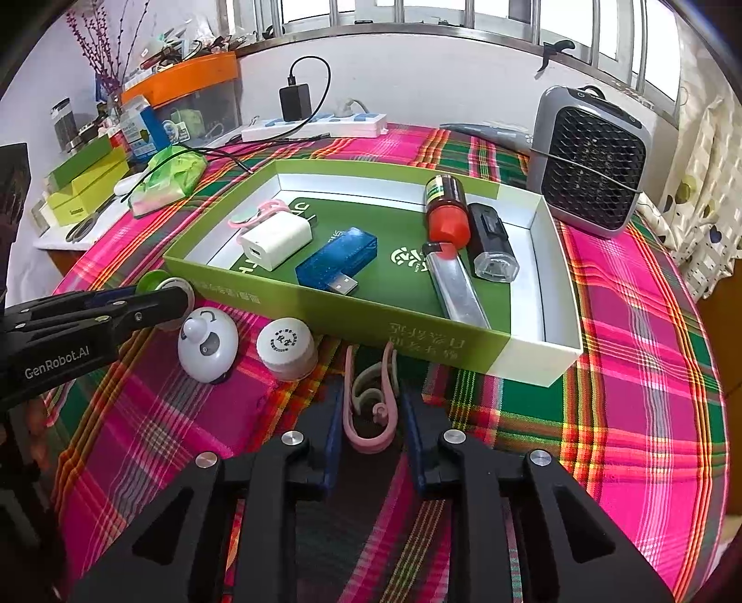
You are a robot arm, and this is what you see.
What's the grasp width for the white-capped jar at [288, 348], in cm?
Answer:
2.7 centimetres
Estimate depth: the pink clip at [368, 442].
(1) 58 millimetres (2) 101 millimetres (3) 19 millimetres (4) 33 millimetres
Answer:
(2) 101 millimetres
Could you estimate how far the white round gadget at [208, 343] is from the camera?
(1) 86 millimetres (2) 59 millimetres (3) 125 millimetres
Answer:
(3) 125 millimetres
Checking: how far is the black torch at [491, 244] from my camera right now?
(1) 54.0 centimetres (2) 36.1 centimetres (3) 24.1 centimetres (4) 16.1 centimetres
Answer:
(4) 16.1 centimetres
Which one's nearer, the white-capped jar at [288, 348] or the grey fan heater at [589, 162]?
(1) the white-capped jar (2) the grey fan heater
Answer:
(1) the white-capped jar
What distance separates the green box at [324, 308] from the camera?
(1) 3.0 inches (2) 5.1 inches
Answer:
(2) 5.1 inches
